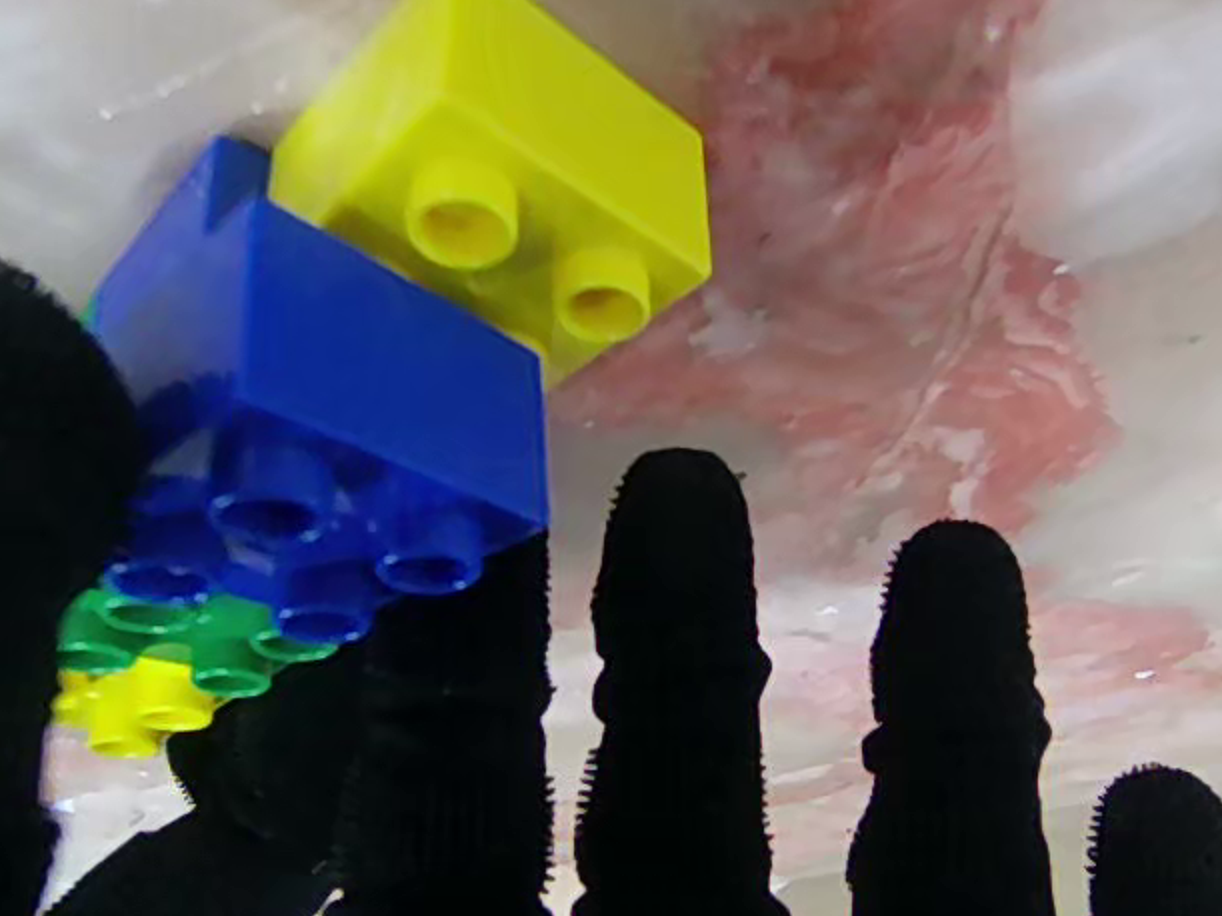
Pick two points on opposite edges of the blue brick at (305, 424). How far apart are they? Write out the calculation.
Real size ≈ 3.8 cm
Edges: (173, 600), (412, 284)
Apparent size = √((412 - 173)² + (600 - 284)²) = 396 px
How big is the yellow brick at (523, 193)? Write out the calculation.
Real size ≈ 3.8 cm
Edges: (351, 60), (667, 305)
Apparent size = √((667 - 351)² + (305 - 60)²) = 400 px
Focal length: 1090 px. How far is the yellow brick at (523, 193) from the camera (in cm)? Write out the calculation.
Depth = focal length × real size / apparent size = 1090 × 3.8 / 400 = 10.4 cm
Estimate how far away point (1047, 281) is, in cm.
14.7
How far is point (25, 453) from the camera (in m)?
0.075
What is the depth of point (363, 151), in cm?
9.6
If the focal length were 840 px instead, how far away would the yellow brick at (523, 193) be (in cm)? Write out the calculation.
Depth = focal length × real size / apparent size = 840 × 3.8 / 400 = 8.0 cm
